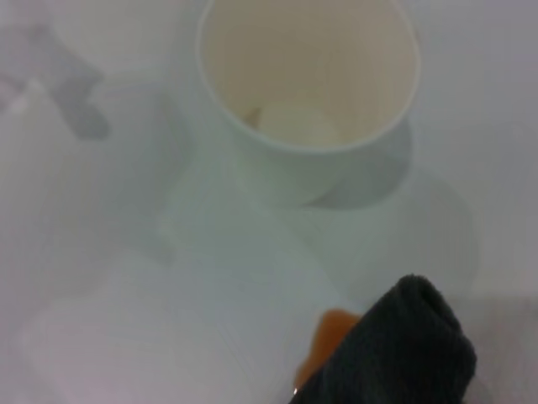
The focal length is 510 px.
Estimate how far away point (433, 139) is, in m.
0.269
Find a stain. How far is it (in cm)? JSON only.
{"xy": [326, 341], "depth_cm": 23.1}
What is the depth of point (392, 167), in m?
0.263
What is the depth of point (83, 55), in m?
0.270
